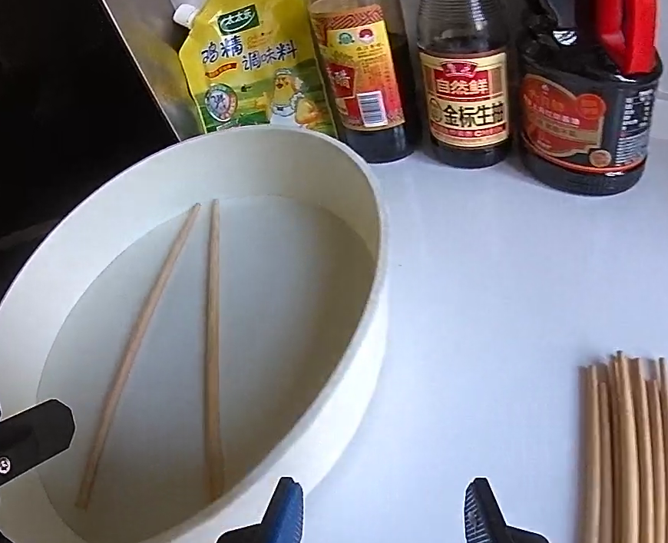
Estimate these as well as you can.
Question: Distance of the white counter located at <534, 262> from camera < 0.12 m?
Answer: No

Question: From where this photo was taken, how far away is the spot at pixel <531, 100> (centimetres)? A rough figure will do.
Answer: 29 cm

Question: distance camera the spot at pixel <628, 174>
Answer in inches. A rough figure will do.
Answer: 11 in

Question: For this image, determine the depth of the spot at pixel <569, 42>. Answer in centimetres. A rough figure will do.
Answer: 25 cm

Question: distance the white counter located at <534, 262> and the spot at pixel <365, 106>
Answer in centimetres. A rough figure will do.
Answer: 17 cm

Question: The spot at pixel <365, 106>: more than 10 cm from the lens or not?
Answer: Yes

